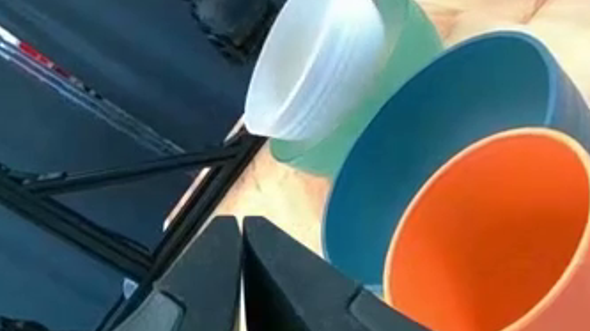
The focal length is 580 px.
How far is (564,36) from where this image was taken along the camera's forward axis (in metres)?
0.39

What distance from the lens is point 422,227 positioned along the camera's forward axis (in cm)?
23.3

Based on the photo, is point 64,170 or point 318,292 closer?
point 318,292

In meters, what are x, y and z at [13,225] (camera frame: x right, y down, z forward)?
(-0.870, 0.190, 1.673)

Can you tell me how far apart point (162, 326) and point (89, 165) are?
1.74m

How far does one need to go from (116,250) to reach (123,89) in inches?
36.34

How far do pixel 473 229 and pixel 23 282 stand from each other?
1.80 m

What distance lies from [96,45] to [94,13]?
3.54 inches

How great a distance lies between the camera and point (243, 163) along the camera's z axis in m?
0.79

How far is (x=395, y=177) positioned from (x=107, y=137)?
144.3cm

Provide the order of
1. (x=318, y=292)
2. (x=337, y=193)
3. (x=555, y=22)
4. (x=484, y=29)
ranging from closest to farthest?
(x=318, y=292)
(x=337, y=193)
(x=555, y=22)
(x=484, y=29)

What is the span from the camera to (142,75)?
1.62 meters

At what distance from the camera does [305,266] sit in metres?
0.08

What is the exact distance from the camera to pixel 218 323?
0.07m

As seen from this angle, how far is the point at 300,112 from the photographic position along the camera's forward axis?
0.43 metres

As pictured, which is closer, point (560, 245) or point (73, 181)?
point (560, 245)

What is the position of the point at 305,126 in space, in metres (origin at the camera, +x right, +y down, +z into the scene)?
(0.006, -0.029, 0.434)

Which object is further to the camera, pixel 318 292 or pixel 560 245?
pixel 560 245

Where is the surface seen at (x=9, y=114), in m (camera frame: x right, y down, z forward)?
(-0.844, -0.152, 1.593)

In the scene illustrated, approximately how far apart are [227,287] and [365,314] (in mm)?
17

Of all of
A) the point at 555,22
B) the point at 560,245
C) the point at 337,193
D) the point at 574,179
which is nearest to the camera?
the point at 574,179

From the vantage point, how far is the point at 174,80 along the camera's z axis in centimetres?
164.1

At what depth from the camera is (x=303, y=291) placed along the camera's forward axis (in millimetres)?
76
